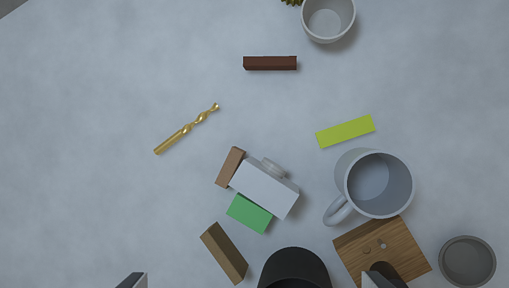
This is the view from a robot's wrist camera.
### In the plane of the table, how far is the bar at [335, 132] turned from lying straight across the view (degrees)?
19°

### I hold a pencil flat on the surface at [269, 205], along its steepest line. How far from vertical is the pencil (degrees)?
90°

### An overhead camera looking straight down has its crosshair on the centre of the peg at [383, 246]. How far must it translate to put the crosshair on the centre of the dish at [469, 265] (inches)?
4.1 in

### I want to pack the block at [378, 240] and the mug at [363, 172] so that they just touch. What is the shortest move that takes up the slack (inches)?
0.8 in

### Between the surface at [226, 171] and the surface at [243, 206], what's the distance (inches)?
1.8 in

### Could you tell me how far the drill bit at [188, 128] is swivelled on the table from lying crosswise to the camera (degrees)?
36°

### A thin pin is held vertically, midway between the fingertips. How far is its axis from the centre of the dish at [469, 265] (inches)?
8.9 in

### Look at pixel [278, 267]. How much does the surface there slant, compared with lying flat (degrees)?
89°

